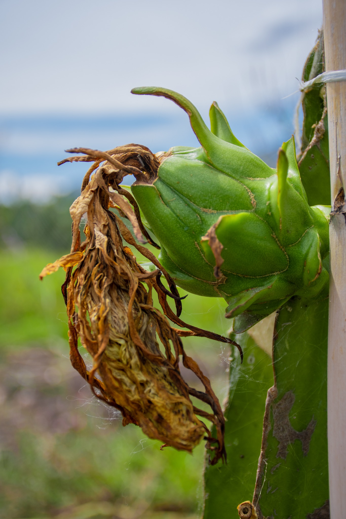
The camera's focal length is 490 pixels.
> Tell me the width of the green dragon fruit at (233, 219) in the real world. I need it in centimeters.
7.3 cm
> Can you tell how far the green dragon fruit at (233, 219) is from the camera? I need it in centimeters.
20.5 cm
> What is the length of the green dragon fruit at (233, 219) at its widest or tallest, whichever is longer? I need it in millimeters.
120 mm
